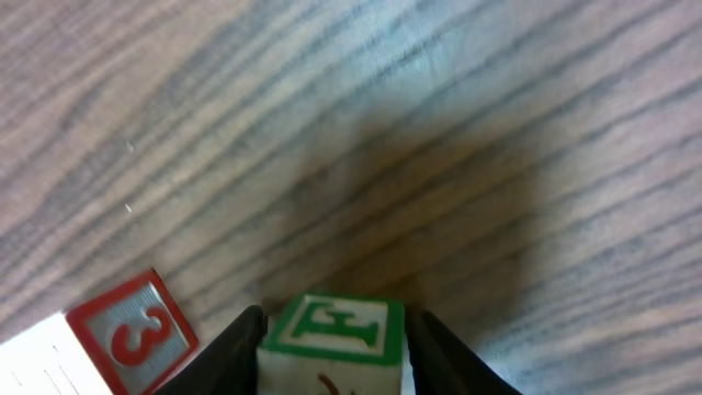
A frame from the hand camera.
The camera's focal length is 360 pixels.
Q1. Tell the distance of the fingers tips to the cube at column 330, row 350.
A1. 2.3 cm

